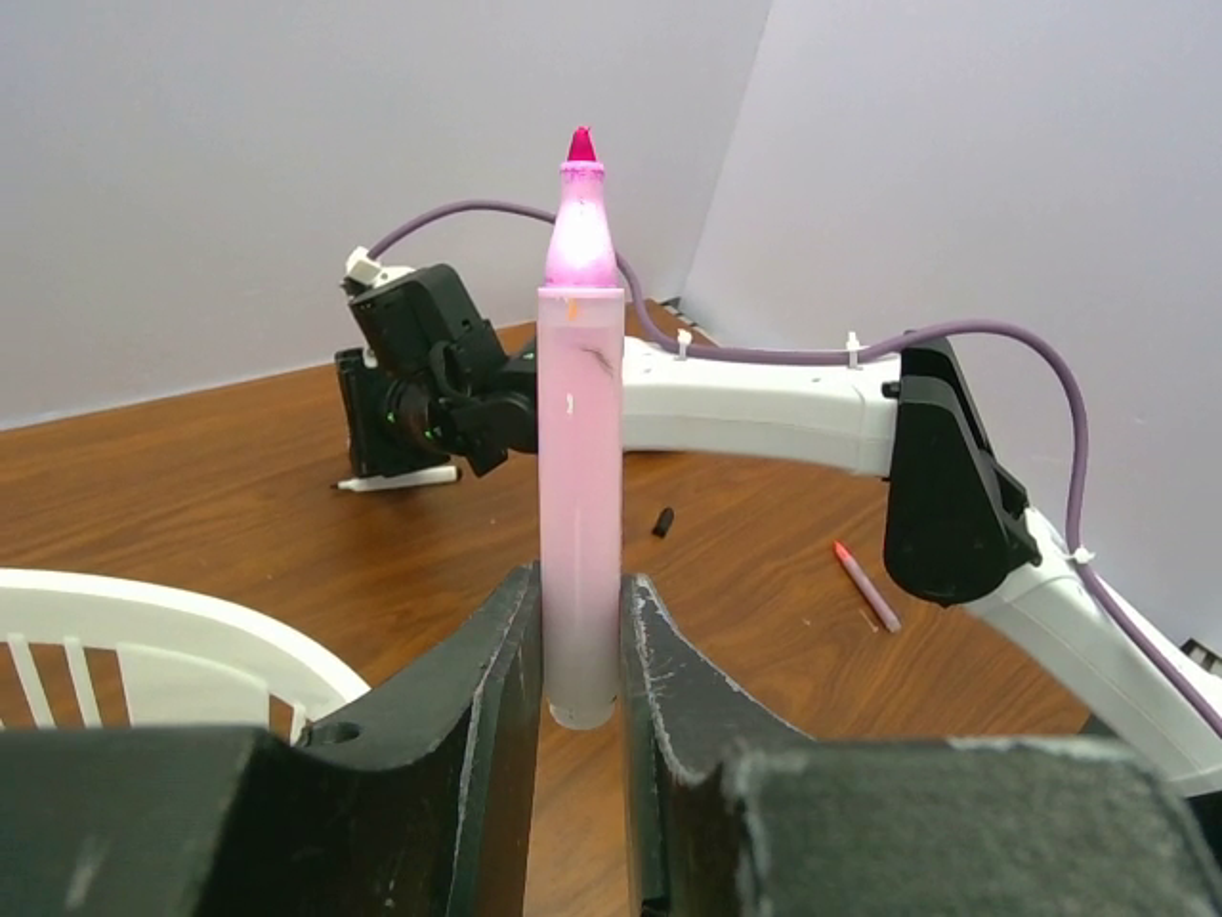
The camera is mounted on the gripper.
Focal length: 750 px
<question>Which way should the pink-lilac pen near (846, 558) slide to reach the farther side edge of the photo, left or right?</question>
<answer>Left</answer>
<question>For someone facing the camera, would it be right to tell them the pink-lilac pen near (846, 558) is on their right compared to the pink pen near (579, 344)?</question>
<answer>No</answer>
